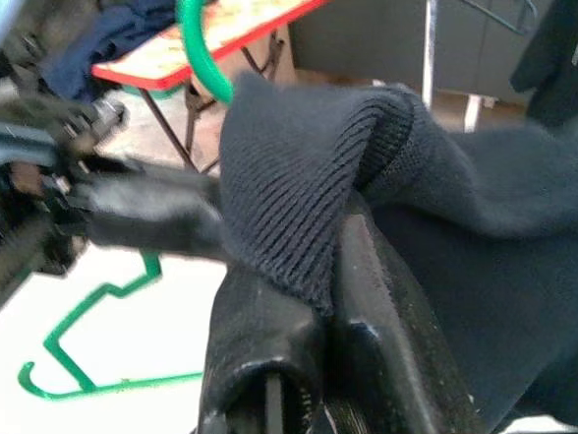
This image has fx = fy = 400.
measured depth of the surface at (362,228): 6.6 centimeters
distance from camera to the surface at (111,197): 13.5 centimeters
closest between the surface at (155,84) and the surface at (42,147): the surface at (42,147)
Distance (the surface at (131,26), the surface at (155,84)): 18.4 centimeters
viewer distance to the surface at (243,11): 86.0 centimeters
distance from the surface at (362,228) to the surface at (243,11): 91.7 centimeters
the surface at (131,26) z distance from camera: 73.3 centimeters
